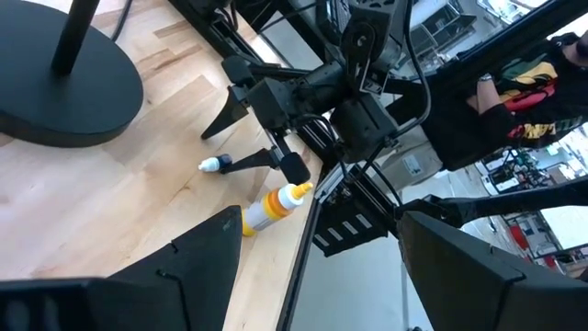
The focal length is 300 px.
Prompt: gripper pushed 100 millimeters where it points... still short of the white cap seen at (209,165)?
Response: yep

Prompt: What direction, left or right, puts the gripper in line with the white cap seen at (209,165)?
Response: left

